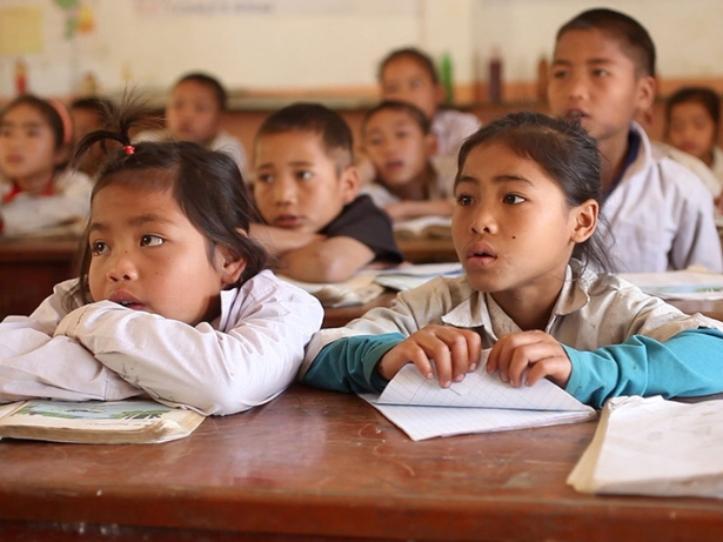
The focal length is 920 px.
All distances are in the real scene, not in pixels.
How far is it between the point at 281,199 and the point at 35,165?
5.78ft

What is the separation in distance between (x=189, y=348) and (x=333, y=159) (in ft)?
4.74

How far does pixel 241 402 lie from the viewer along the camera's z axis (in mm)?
1139

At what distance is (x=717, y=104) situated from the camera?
4.60 metres

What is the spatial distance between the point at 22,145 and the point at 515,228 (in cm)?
300

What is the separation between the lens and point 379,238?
2342 millimetres

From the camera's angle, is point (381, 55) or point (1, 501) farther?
point (381, 55)

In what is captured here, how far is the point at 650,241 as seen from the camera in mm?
2392

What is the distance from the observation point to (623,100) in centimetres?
251

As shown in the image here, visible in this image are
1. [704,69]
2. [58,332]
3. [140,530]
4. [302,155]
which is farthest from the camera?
[704,69]

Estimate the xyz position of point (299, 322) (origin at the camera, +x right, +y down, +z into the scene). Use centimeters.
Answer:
(-9, 7, 131)

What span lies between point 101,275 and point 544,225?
0.64 meters

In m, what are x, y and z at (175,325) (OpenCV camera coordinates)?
(-0.24, 0.07, 1.18)

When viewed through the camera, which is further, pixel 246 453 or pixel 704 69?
pixel 704 69

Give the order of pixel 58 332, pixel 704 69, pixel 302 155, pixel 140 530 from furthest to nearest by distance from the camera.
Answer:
pixel 704 69, pixel 302 155, pixel 58 332, pixel 140 530

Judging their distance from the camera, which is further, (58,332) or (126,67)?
(126,67)

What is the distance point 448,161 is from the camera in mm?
3693

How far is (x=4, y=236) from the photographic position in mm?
3119

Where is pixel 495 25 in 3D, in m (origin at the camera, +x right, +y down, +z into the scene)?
(0.80, -1.47, 5.52)

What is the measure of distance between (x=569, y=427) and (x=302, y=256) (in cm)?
123

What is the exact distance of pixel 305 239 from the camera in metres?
2.35

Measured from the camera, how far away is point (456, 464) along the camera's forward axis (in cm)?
92

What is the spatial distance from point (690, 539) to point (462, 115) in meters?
3.96
